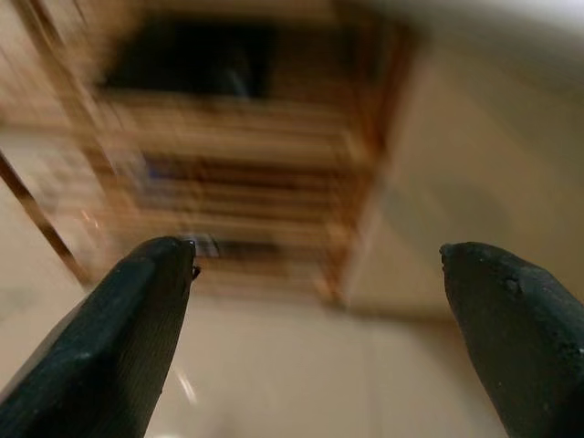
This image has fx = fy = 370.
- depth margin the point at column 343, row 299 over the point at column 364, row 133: 12.2 in.
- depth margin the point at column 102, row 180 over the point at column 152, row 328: 28.7 in.
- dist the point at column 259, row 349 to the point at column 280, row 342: 1.9 in.
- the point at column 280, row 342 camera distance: 32.1 in.
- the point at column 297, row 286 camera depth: 35.0 in.
